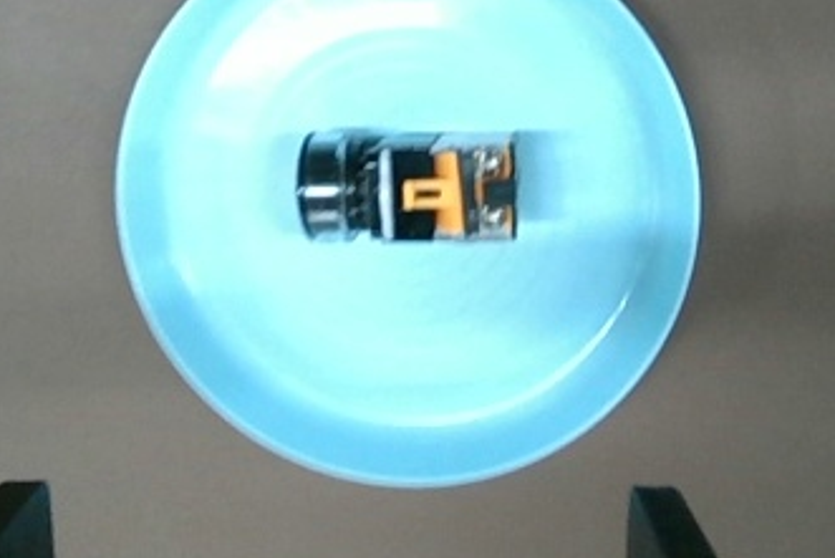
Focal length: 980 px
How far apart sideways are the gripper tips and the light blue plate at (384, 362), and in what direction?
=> Right 0.4 cm
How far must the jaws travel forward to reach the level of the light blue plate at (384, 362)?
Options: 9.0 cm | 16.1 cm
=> 16.1 cm
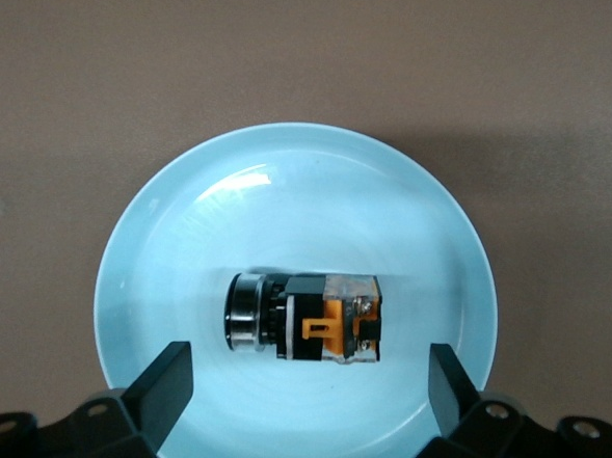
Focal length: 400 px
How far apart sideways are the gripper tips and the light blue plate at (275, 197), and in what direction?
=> Left 1.7 cm
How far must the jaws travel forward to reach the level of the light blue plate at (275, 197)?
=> 2.7 cm
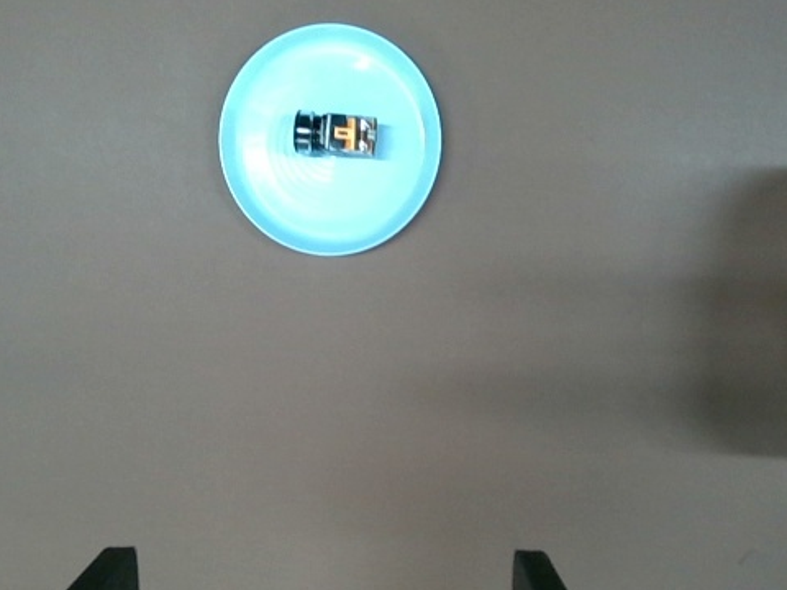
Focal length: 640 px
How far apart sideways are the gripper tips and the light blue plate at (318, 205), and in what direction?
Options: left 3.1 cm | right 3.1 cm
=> left 3.1 cm
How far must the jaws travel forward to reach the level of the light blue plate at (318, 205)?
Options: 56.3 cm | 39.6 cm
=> 39.6 cm
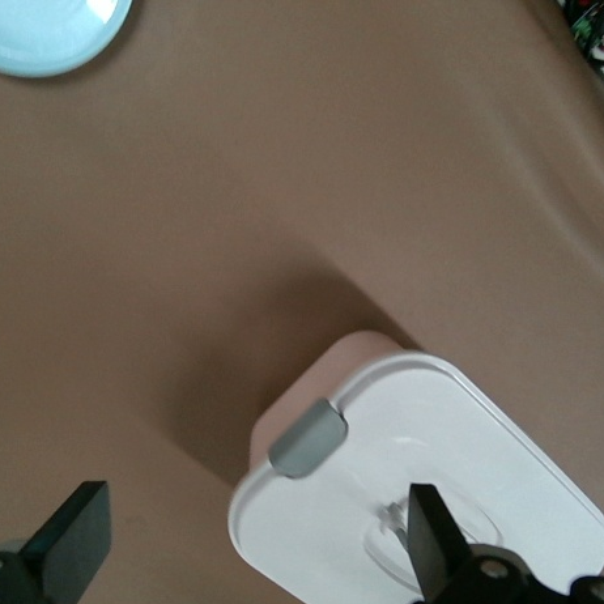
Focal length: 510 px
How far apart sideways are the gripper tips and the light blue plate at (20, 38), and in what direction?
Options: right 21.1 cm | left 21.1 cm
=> left 21.1 cm
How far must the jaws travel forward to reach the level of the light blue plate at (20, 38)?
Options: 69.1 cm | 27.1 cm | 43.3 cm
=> 27.1 cm
